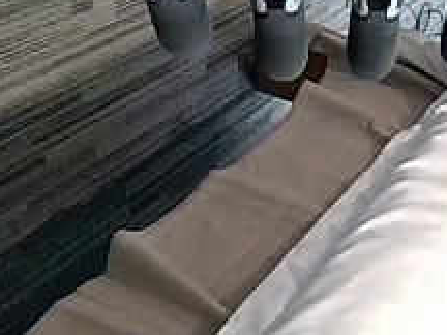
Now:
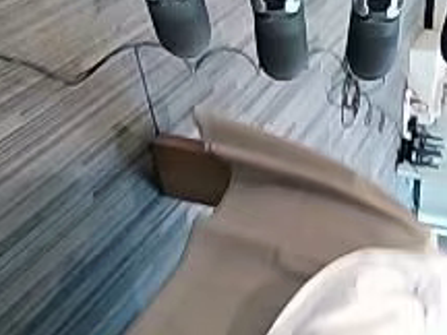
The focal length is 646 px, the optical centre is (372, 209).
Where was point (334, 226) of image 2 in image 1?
[421, 109]
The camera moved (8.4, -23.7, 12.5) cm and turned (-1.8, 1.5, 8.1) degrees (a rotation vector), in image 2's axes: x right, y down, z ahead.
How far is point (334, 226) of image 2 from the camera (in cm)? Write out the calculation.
In image 1: (421, 109)
Lens distortion: small
With the camera's turn undone = (421, 109) rotated by (1.8, -1.5, -8.1) degrees = (388, 84)
Parallax in y = 84 − 226 = -142 px
Pixels from centre = 84 − 209 = -125 px
Depth = (focal length × move down − pixels from centre × move ahead) ÷ parallax = (646 × (-23.7) − (-125) × 12.5) ÷ (-142) = (-15310.2 − (-1562.5)) ÷ (-142) = -13747.7 ÷ (-142) = 96.8 cm
